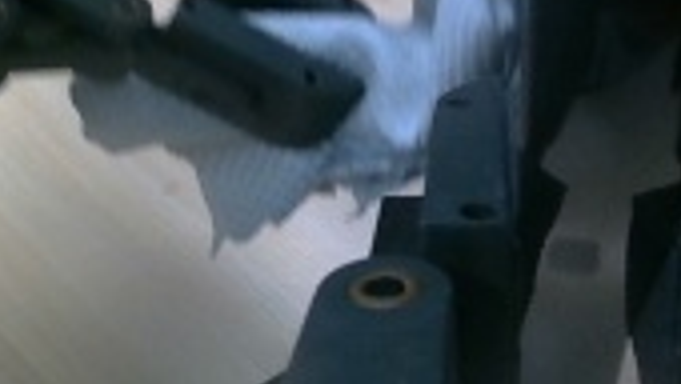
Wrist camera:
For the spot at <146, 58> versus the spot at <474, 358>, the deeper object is the spot at <146, 58>.
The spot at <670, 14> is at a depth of 0.057 metres.
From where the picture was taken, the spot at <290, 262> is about 0.267 metres away.
